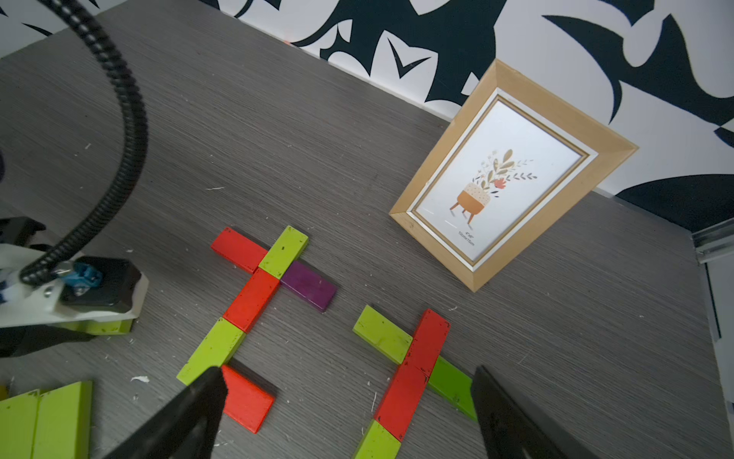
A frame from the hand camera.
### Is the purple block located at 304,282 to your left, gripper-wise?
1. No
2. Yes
2

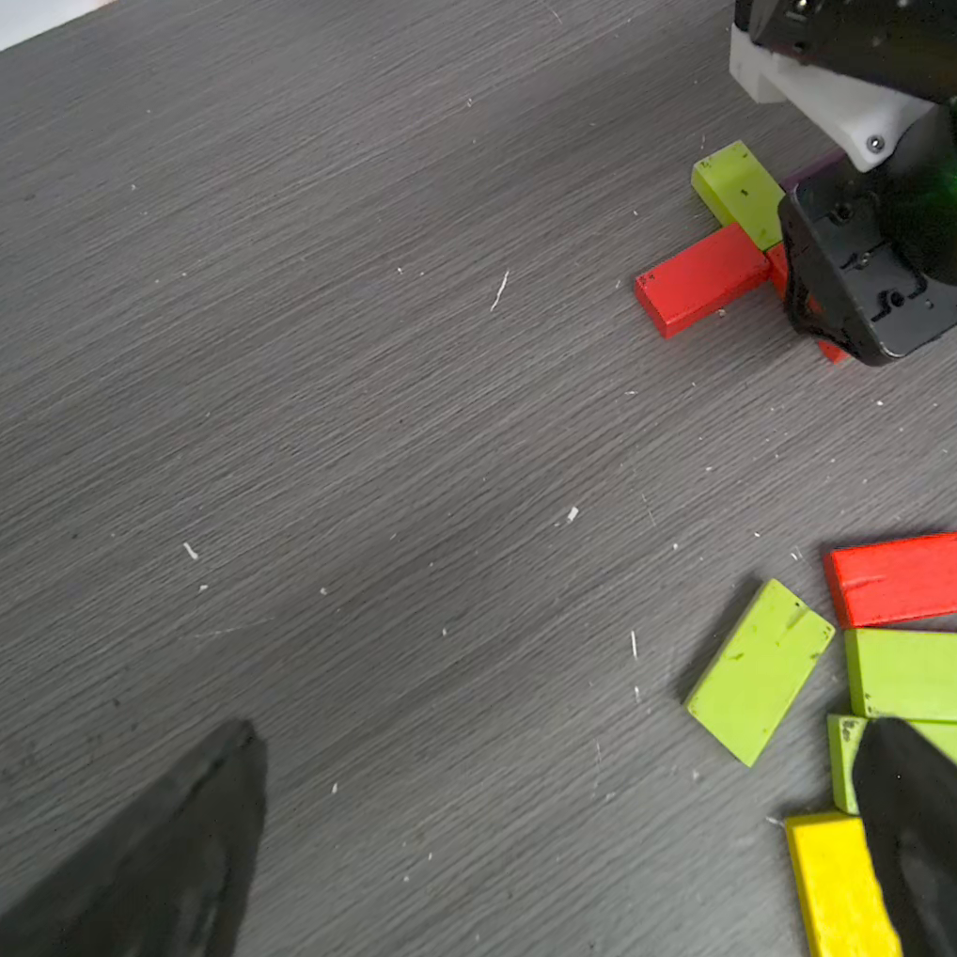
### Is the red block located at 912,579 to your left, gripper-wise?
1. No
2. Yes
1

